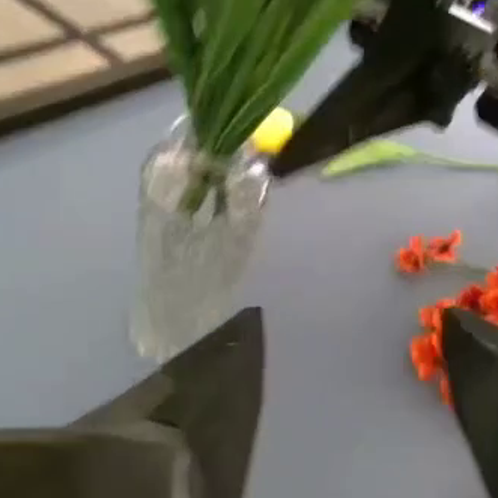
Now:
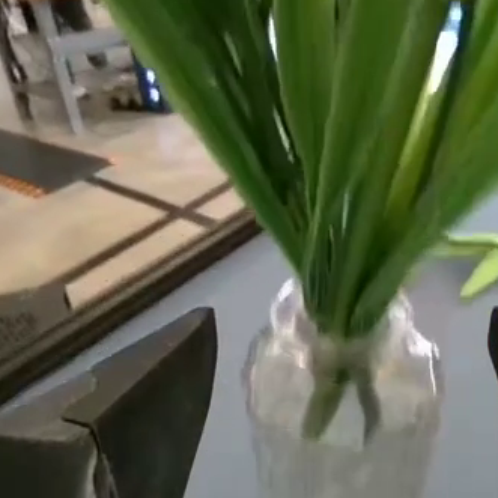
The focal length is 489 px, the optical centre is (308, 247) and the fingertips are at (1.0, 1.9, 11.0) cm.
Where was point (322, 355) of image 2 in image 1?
[195, 164]
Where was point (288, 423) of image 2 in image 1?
[165, 202]
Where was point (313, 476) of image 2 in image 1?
[175, 237]
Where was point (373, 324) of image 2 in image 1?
[232, 151]
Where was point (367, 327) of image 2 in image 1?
[227, 152]
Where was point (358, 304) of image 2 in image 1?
[222, 135]
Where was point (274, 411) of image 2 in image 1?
[158, 193]
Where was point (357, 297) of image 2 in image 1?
[223, 130]
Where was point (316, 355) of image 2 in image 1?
[191, 163]
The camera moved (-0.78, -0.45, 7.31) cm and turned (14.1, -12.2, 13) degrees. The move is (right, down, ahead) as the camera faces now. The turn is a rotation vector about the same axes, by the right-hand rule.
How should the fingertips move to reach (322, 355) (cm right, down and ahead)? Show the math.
In image 1: (195, 164)
Lens distortion: small
Corrected for the turn = (195, 164) rotated by (-14.1, 12.2, -13) degrees = (299, 300)
Disparity in y = 300 - 355 = -55 px
Pixels from centre = 300 - 247 = 53 px
Depth = (focal length * move down - pixels from centre * move ahead) / disparity = (489 * (-0.45) - 53 * 7.31) / (-55) = (-220.05 - 387.43) / (-55) = -607.48 / (-55) = 11.0 cm
Right of the camera = (x - centre x) * depth / focal length = (322 - 308) * 11.0 / 489 = 0.3 cm
Down from the camera = (y - centre y) * depth / focal length = (355 - 247) * 11.0 / 489 = 2.4 cm
From the fingertips = (right, down, depth) - fingertips = (0.3, 2.4, 11.0) - (1.0, 1.9, 11.0) = (-0.7, 0.5, 0.0) cm
Between the fingers? yes
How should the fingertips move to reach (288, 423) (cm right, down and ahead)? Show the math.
In image 1: (165, 202)
Lens distortion: small
Corrected for the turn = (165, 202) rotated by (-14.1, 12.2, -13) degrees = (279, 343)
Disparity in y = 343 - 423 = -80 px
Pixels from centre = 343 - 247 = 96 px
Depth = (focal length * move down - pixels from centre * move ahead) / disparity = (489 * (-0.45) - 96 * 7.31) / (-80) = (-220.05 - 701.76) / (-80) = -921.81 / (-80) = 11.5 cm
Right of the camera = (x - centre x) * depth / focal length = (288 - 308) * 11.5 / 489 = -0.5 cm
Down from the camera = (y - centre y) * depth / focal length = (423 - 247) * 11.5 / 489 = 4.1 cm
From the fingertips = (right, down, depth) - fingertips = (-0.5, 4.1, 11.5) - (1.0, 1.9, 11.0) = (-1.5, 2.2, 0.5) cm
Between the fingers? no
